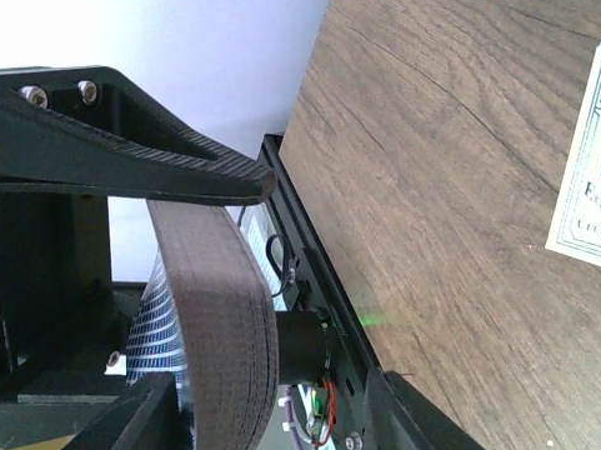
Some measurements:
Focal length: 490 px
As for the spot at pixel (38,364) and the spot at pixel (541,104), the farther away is the spot at pixel (541,104).
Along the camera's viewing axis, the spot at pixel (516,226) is 27 centimeters out.
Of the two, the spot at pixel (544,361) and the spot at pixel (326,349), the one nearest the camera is the spot at pixel (544,361).
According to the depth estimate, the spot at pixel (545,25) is 26 centimeters from the camera.
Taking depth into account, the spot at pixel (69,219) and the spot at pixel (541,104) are 23 centimeters apart.
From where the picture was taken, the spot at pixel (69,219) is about 15 centimeters away.
